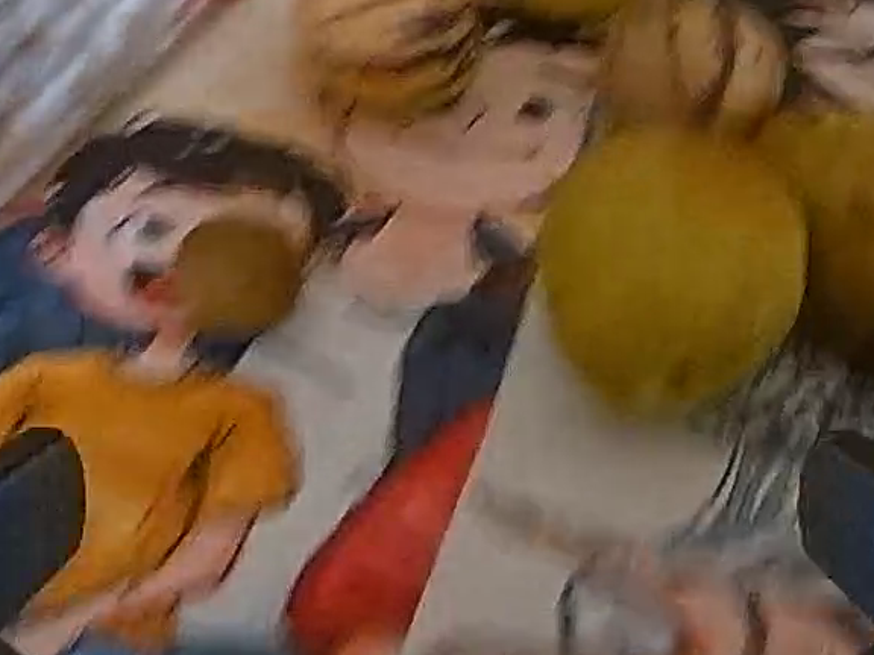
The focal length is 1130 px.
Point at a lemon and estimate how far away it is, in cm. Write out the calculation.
Position in the image: (672, 240)
Edges: (671, 129), (671, 413)
Apparent size = 413 - 129 = 284 px
Actual size ≈ 5.7 cm
Depth = focal length * actual size / apparent size = 1130 * 5.7 / 284 = 22.7 cm
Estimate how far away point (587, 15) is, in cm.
36.4
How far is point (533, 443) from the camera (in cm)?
21.8
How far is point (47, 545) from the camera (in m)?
0.122
